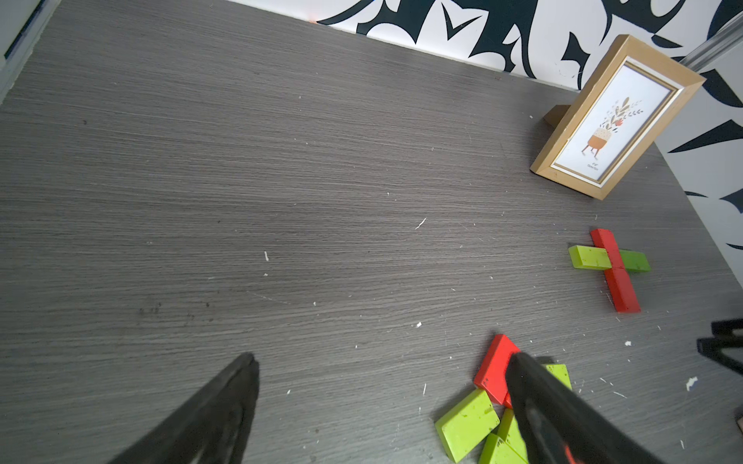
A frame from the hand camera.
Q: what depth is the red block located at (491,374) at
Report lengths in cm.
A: 27.3 cm, roughly.
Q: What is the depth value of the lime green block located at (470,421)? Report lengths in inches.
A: 9.8 in from the camera.
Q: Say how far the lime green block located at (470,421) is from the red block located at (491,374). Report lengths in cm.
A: Around 4.8 cm.
